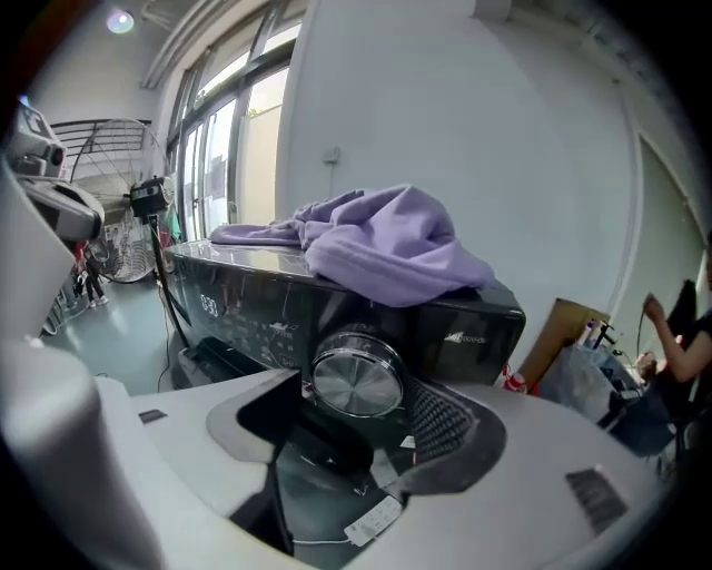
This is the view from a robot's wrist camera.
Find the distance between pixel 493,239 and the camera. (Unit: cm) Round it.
61
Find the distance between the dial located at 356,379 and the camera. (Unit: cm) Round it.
8
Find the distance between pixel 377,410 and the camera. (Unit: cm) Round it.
8
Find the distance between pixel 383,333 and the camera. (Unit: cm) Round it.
9
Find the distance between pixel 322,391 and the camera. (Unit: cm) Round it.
9
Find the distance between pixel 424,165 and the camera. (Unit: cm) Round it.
61
